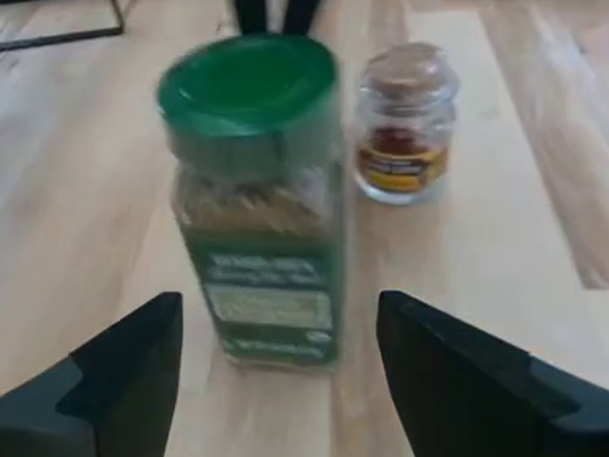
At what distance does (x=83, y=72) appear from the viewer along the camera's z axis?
36.2 cm

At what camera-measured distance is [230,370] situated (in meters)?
0.191

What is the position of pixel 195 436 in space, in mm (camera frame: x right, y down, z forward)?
(-37, 71, 175)

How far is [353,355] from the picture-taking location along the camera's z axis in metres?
0.192

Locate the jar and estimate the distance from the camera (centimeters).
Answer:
(253, 198), 12.0 centimeters

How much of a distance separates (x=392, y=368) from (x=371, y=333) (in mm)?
99

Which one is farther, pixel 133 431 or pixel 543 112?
pixel 543 112

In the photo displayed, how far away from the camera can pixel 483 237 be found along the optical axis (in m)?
0.226

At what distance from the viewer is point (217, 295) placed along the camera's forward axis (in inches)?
5.94

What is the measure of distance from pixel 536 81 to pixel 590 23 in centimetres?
7.1

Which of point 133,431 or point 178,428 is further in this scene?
point 178,428

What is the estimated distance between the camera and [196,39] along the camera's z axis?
377 mm

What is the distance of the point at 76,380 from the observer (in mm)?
65

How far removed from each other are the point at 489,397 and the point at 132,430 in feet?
0.157

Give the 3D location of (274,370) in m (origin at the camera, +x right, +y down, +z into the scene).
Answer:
(-0.011, 0.051, 0.190)

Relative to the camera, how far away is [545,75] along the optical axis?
0.301 meters

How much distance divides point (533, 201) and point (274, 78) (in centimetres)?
16.0

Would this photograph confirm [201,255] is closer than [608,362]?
Yes
